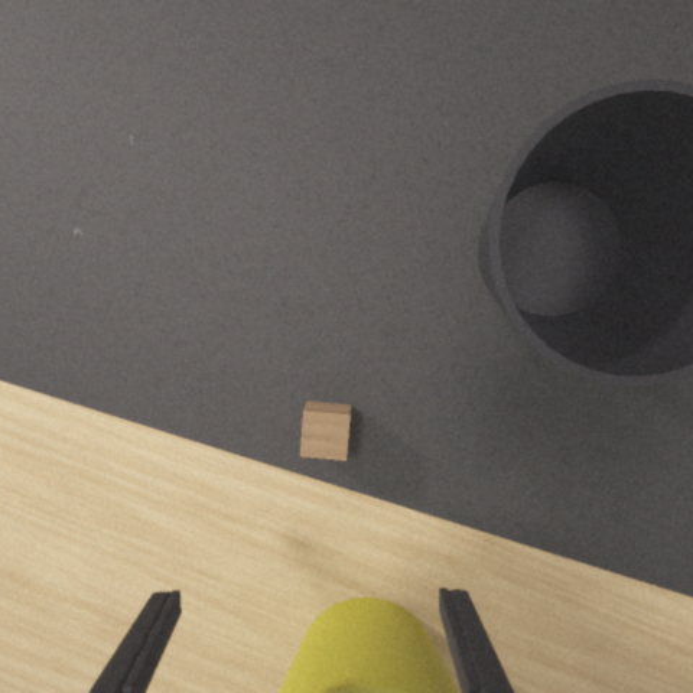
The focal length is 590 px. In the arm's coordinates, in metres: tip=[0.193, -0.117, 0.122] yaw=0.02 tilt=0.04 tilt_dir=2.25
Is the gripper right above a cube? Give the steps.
Cube: pixel (325, 430)
Going straight down, the gripper lands at: (326, 484)
Gap right in the image ~ 0.002 m
Gap up in the image ~ 0.030 m
Image right, in the arm's axes = (cos(yaw), sin(yaw)) = (cos(0.02), sin(0.02)) = (1.000, 0.020)
Image up, in the arm's axes = (-sin(yaw), cos(yaw)) = (-0.020, 1.000)
Move = gap right * image right + gap up * image up = 0.002 * (1.000, 0.020) + 0.030 * (-0.020, 1.000) = (0.001, 0.030) m
New position = tip + move = (0.193, -0.117) + (0.001, 0.030) = (0.194, -0.087) m
Distance to move = sqrt(0.001**2 + 0.030**2) = 0.030 m
Lined up (within 0.02 m)? 0.030 >= 0.02, so no
